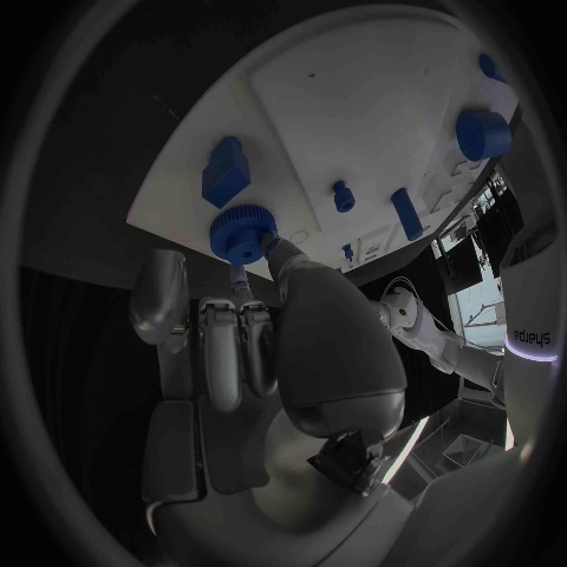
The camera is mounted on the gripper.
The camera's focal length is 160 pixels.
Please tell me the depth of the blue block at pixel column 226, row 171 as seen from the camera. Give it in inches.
Roughly 2.3 inches.

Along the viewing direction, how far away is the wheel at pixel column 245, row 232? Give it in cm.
Roughly 12.1 centimeters.

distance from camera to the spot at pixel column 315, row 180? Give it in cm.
Roughly 9.0 centimeters.

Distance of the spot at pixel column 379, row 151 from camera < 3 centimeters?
No.

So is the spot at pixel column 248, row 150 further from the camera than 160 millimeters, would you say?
No.

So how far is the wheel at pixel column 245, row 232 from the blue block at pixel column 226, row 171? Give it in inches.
Roughly 2.5 inches.

